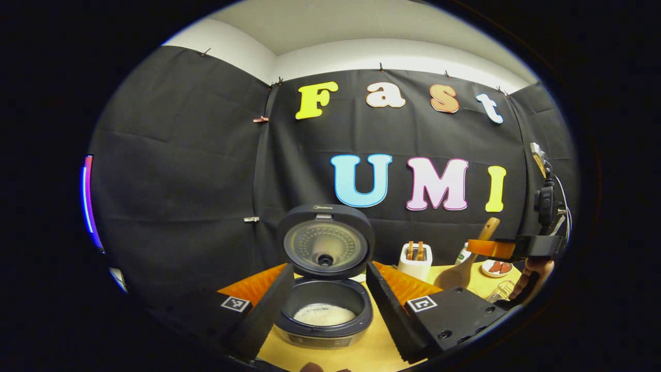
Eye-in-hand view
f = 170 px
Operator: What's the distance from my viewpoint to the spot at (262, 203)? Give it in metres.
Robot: 1.030m
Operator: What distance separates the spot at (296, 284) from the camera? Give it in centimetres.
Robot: 37.4cm
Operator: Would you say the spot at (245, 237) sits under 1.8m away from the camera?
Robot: yes
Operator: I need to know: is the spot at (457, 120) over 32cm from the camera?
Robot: yes
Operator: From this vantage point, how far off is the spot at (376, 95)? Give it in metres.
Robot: 0.846m
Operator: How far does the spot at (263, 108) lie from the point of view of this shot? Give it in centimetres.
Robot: 103.4cm
